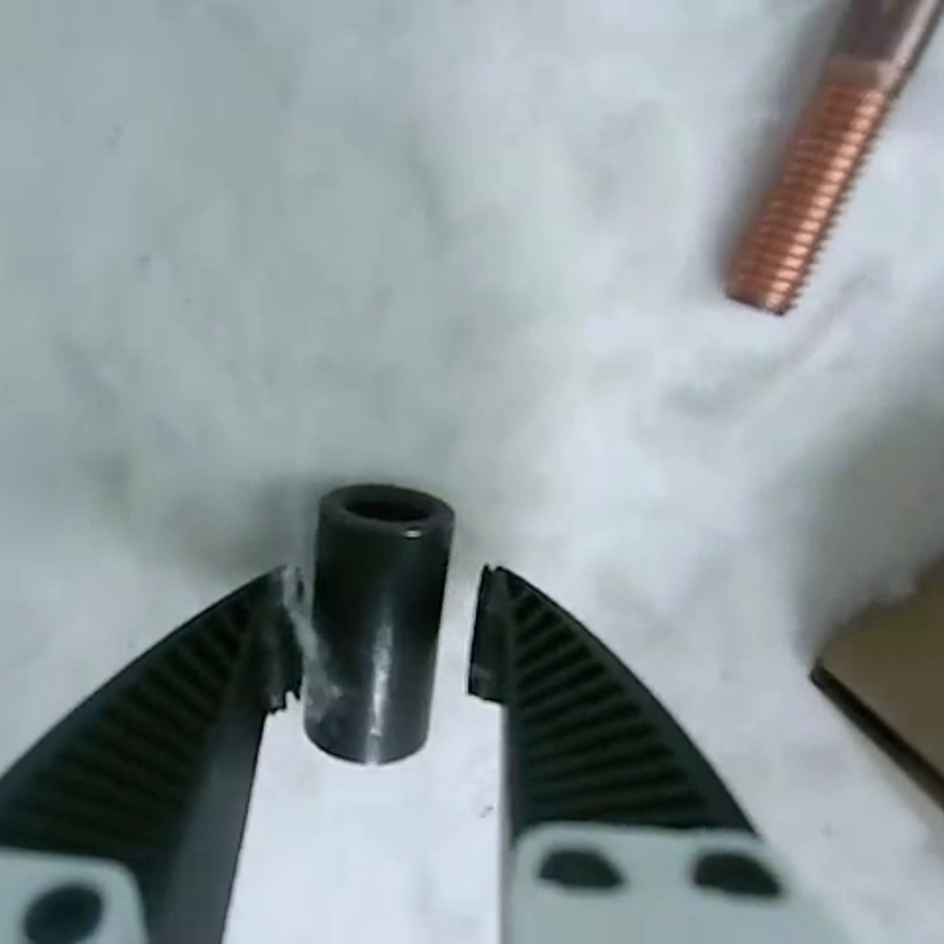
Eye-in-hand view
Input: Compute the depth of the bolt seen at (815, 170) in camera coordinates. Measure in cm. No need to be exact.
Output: 11 cm
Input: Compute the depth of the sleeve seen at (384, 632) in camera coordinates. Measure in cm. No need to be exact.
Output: 12 cm
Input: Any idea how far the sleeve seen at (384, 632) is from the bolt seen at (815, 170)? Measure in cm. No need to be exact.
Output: 8 cm
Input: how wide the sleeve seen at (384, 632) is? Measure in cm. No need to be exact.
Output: 2 cm
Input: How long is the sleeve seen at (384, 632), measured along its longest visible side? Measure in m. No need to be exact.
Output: 0.04 m
